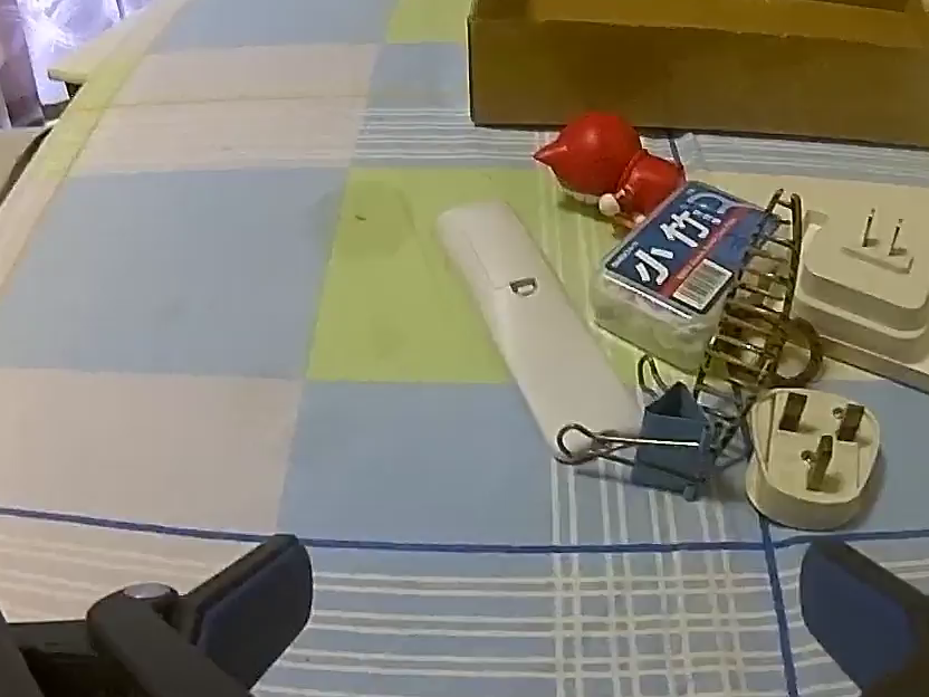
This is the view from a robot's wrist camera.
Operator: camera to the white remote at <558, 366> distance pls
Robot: 32.6 cm
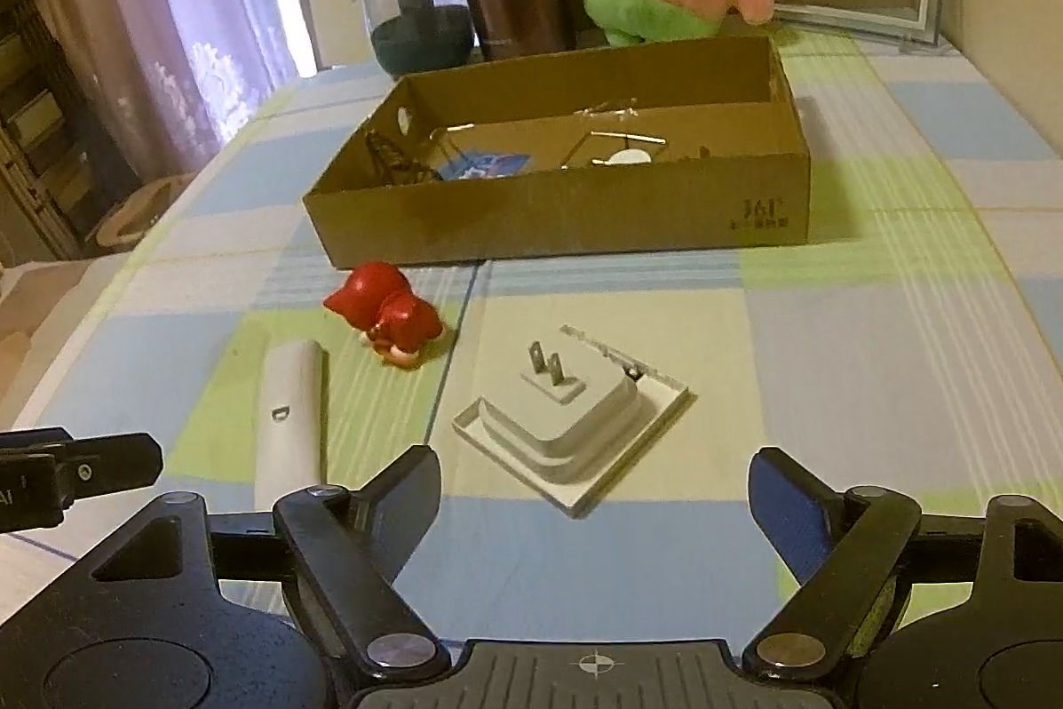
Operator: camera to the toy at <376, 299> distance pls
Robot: 38.1 cm
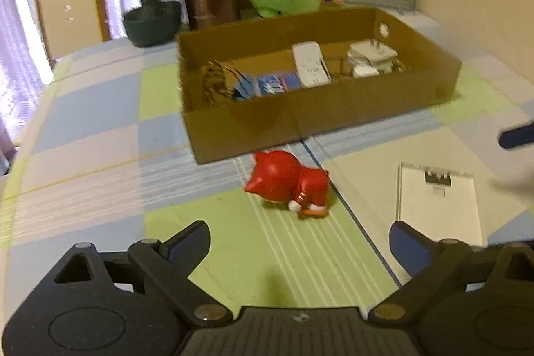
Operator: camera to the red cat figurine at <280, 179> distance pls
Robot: 24.4 cm
